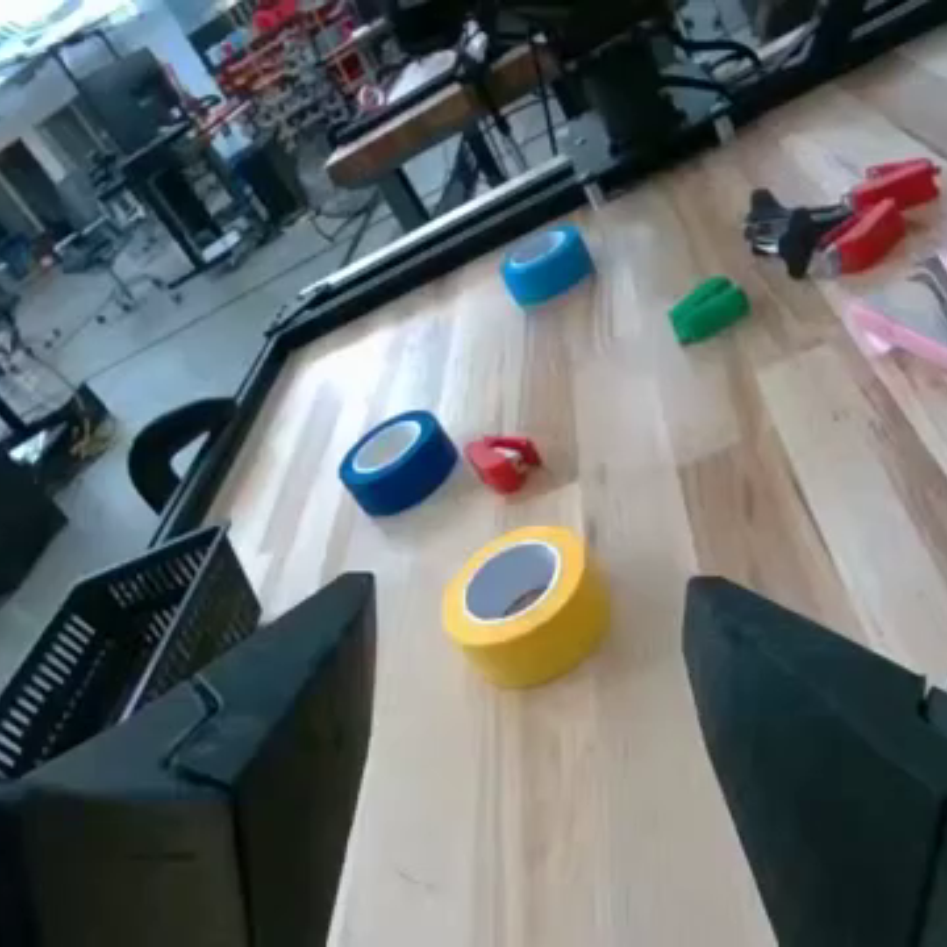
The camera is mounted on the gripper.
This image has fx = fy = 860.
Figure out whether the yellow tape roll seen at 524,595 or the blue tape roll seen at 401,459 is nearer the camera.
(A) the blue tape roll
(B) the yellow tape roll
(B)

How wide is the yellow tape roll seen at 524,595, so I know how far to open the claw?
(A) 0.055 meters
(B) 0.031 meters
(A)

Width of the blue tape roll seen at 401,459 please.
(A) 0.058 meters
(B) 0.108 meters
(A)

